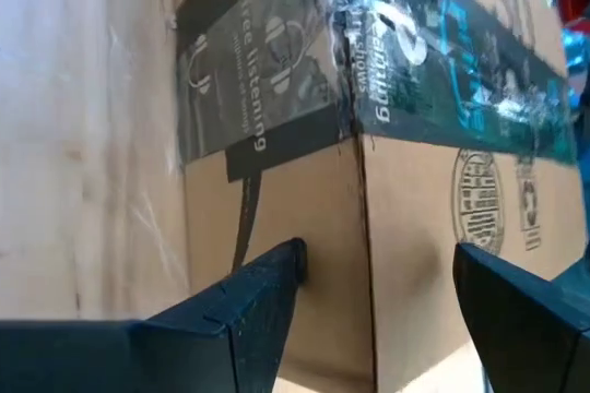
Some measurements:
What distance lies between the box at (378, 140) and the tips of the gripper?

roughly 3.7cm

